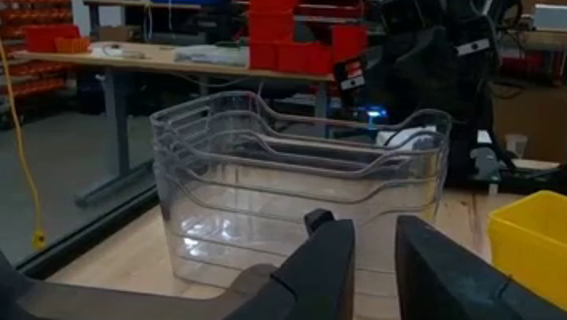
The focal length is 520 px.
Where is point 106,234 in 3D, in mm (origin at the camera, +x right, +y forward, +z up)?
(-178, 545, -75)

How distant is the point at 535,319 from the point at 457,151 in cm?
67.2

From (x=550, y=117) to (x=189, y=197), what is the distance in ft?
6.62

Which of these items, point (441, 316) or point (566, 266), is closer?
point (441, 316)

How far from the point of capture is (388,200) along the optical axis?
38.7 centimetres

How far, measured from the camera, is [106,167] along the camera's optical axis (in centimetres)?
324.9

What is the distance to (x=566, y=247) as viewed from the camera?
0.40 metres

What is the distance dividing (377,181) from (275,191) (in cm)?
7.9

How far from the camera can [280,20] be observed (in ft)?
7.62

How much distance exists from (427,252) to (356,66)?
508 millimetres

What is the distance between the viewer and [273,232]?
1.376 ft

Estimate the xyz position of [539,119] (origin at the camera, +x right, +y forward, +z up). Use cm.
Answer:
(107.2, 206.4, 17.1)

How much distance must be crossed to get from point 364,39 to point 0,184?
2.13 metres

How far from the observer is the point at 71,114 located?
441.2 cm

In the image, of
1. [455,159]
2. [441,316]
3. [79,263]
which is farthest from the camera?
[455,159]

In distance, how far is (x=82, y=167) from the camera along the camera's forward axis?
127.78 inches

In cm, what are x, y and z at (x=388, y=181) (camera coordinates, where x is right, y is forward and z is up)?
(7.9, 38.1, -1.6)

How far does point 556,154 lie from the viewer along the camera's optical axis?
6.766 ft

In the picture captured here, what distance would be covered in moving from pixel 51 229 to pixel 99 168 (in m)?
0.80

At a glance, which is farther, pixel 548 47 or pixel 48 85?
pixel 48 85

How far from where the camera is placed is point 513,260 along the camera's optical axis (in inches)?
17.39

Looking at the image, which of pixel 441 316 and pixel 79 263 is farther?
pixel 79 263

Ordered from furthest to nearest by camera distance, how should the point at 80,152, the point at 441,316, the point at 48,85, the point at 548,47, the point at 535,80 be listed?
1. the point at 48,85
2. the point at 80,152
3. the point at 535,80
4. the point at 548,47
5. the point at 441,316
